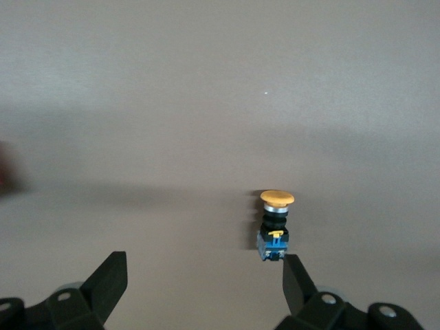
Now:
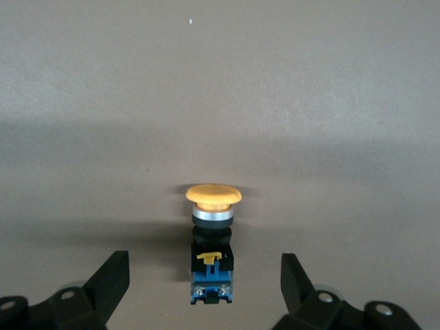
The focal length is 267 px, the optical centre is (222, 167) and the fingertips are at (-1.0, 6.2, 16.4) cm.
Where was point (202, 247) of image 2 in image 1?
[269, 228]
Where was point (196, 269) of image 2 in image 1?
[267, 240]
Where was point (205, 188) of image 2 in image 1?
[273, 193]
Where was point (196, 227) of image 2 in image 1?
[265, 216]
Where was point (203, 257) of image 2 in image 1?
[273, 233]
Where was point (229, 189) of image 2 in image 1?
[287, 194]
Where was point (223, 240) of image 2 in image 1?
[282, 224]
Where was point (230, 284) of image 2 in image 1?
[286, 249]
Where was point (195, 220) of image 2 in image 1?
[265, 211]
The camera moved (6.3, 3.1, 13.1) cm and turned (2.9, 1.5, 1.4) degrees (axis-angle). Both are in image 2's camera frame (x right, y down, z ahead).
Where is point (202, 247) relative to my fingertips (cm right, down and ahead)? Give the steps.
In image 1: (269, 228)
Lens distortion: small
With the camera's turn undone = (269, 228) rotated by (-2.9, -1.5, -1.4) degrees = (264, 241)
Shift in x = 264 - 202 = 62 px
Pixels from centre = 264 - 222 = 42 px
Depth = (focal length * move right - pixels from centre * move ahead) / shift = (267 * 6.3 - 42 * 13.1) / 62 = (1682.1 - 550.2) / 62 = 1131.9 / 62 = 18.3 cm
Right of the camera = (x - centre x) * depth / focal length = (202 - 222) * 18.3 / 267 = -1.4 cm
Down from the camera = (y - centre y) * depth / focal length = (247 - 167) * 18.3 / 267 = 5.5 cm
Offset = (right, down, depth) - fingertips = (-1.4, 5.5, 18.3) - (-1.0, 6.2, 16.4) = (-0.4, -0.7, 1.9) cm
Would the fingertips close on that exact spot? no
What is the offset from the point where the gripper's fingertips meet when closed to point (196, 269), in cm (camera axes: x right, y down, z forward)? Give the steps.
In image 1: (267, 240)
Lens distortion: small
With the camera's turn undone = (267, 240) rotated by (-2.9, -1.5, -1.4) degrees = (262, 253)
Shift in x = 262 - 196 = 66 px
Pixels from centre = 262 - 222 = 40 px
Depth = (focal length * move right - pixels from centre * move ahead) / shift = (267 * 6.3 - 40 * 13.1) / 66 = (1682.1 - 524) / 66 = 1158.1 / 66 = 17.5 cm
Right of the camera = (x - centre x) * depth / focal length = (196 - 222) * 17.5 / 267 = -1.7 cm
Down from the camera = (y - centre y) * depth / focal length = (269 - 167) * 17.5 / 267 = 6.7 cm
Offset = (right, down, depth) - fingertips = (-1.7, 6.7, 17.5) - (-1.0, 6.2, 16.4) = (-0.7, 0.5, 1.1) cm
Would the fingertips close on that exact spot? maybe
